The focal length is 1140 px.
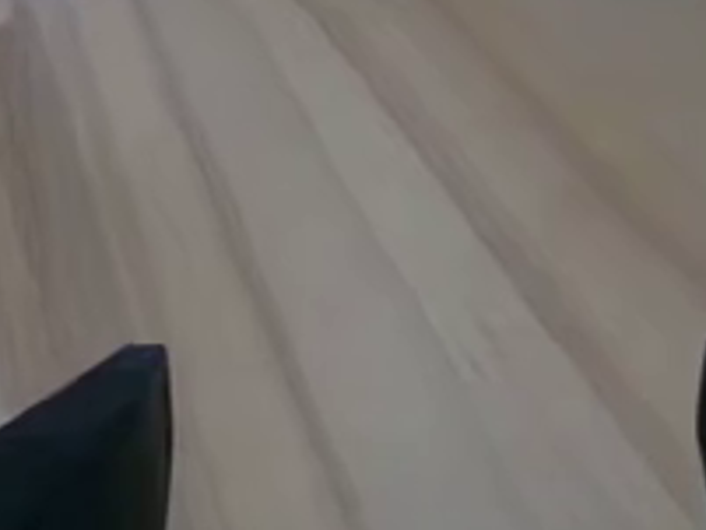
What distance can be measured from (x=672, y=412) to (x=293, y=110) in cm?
9.7

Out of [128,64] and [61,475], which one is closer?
[61,475]

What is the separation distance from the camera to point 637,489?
149 millimetres

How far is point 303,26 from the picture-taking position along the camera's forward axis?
0.233 meters

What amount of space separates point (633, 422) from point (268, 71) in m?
0.109

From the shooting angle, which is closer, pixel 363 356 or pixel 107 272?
pixel 363 356

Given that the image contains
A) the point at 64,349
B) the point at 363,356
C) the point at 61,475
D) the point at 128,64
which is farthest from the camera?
the point at 128,64

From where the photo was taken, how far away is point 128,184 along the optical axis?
0.226 metres

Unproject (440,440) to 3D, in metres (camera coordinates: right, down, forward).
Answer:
(0.012, 0.025, 0.165)

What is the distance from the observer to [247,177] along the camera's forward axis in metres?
0.213

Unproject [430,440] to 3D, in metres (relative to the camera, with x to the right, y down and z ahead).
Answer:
(0.011, 0.025, 0.165)

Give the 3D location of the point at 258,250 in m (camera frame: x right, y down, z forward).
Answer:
(-0.017, -0.003, 0.201)

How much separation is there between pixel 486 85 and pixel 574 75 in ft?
0.051

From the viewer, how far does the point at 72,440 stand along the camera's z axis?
84 mm

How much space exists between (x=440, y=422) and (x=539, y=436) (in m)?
0.015

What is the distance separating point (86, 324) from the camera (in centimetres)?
20.8

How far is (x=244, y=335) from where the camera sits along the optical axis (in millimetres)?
191

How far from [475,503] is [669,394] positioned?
1.16 inches

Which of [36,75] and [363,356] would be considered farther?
[36,75]

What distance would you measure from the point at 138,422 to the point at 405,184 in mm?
111

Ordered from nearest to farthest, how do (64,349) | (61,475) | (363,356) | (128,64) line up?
(61,475), (363,356), (64,349), (128,64)

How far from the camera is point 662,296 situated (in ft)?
0.536

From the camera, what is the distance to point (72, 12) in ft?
0.892
